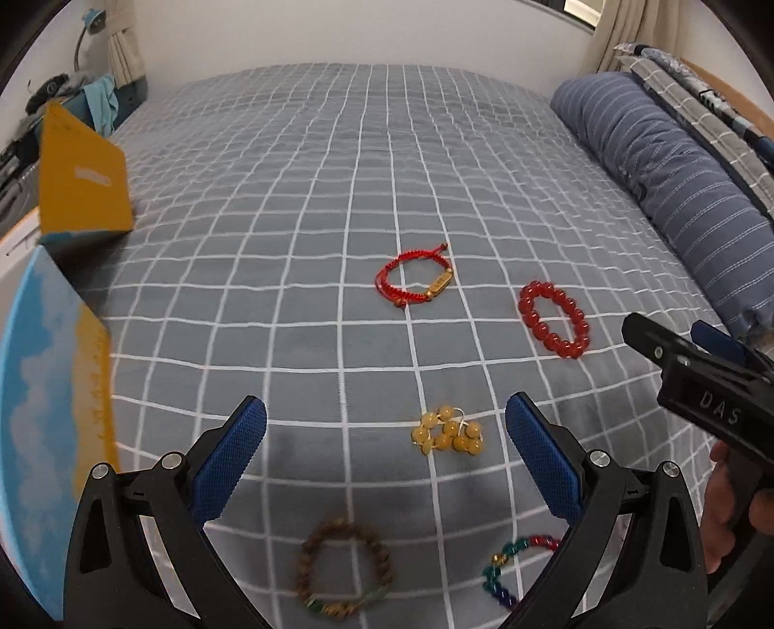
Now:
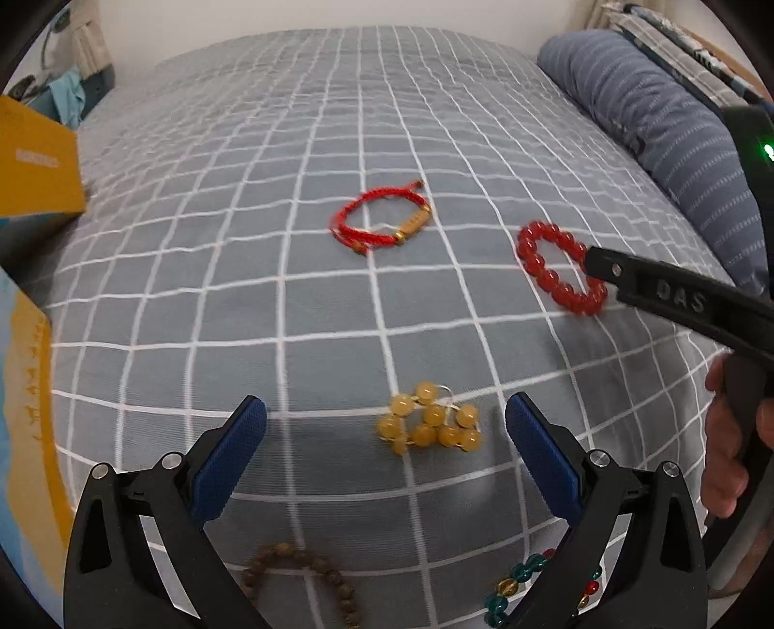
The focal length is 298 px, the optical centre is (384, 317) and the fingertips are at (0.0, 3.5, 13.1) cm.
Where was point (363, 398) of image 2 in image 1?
[402, 414]
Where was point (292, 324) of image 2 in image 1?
[349, 359]
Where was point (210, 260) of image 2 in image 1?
[276, 301]
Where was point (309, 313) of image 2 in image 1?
[362, 351]
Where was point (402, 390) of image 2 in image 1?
[429, 410]
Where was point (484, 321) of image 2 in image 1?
[489, 362]
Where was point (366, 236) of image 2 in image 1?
[403, 293]
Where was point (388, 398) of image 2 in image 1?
[420, 415]
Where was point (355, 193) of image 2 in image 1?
[393, 252]
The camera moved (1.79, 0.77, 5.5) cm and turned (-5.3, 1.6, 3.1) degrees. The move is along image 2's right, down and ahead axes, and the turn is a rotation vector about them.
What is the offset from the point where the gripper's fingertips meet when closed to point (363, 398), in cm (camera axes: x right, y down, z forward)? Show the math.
Same point in image 1: (402, 414)
Lens distortion: small
Corrected for the turn = (402, 414) rotated by (5.3, -1.6, -3.1) degrees = (398, 383)
Disparity in x = 398 − 363 = 35 px
Pixels from centre = 398 − 384 = 14 px
Depth = (focal length × move right − pixels from centre × move ahead) ÷ disparity = (298 × 1.79 − 14 × 5.5) ÷ 35 = (533.42 − 77) ÷ 35 = 456.42 ÷ 35 = 13.0 cm
Right of the camera = (x − centre x) × depth ÷ focal length = (363 − 384) × 13.0 ÷ 298 = -0.9 cm
Down from the camera = (y − centre y) × depth ÷ focal length = (398 − 317) × 13.0 ÷ 298 = 3.5 cm
From the fingertips = (right, down, depth) − fingertips = (-0.9, 3.5, 13.0) − (0.0, 3.5, 13.1) = (-0.9, 0.0, -0.1) cm
If I closed now, would that point be between the fingertips? yes
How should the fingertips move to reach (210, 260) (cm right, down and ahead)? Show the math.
Same point in image 1: (276, 301)
Lens distortion: too large to triangulate
Depth by eye ≈ 16.3 cm
Right of the camera ≈ -11.0 cm
Down from the camera ≈ -3.6 cm
From the fingertips = (right, down, depth) − fingertips = (-11.0, -3.6, 16.3) − (0.0, 3.5, 13.1) = (-11.0, -7.1, 3.2) cm
If I closed now, would that point be between the fingertips? no
